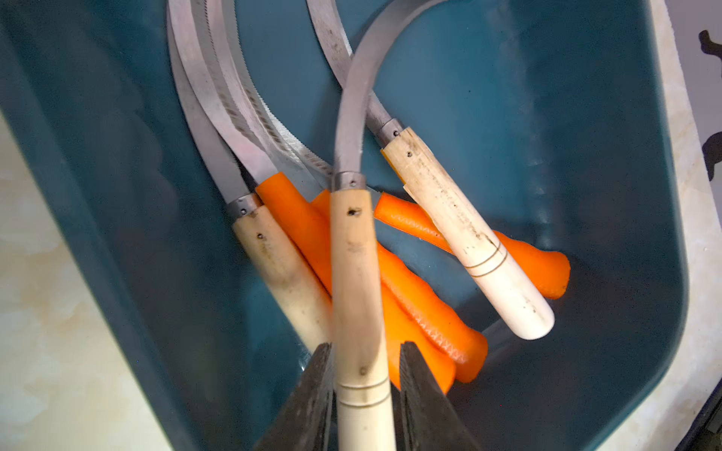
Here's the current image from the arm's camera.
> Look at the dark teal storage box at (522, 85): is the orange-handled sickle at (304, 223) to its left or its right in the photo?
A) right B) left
B
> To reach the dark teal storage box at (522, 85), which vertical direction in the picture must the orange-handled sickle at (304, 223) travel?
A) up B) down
A
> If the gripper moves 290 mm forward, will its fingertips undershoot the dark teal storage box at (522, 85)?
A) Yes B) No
B
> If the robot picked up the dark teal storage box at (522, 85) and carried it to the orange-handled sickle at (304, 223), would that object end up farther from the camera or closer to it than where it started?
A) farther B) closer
B
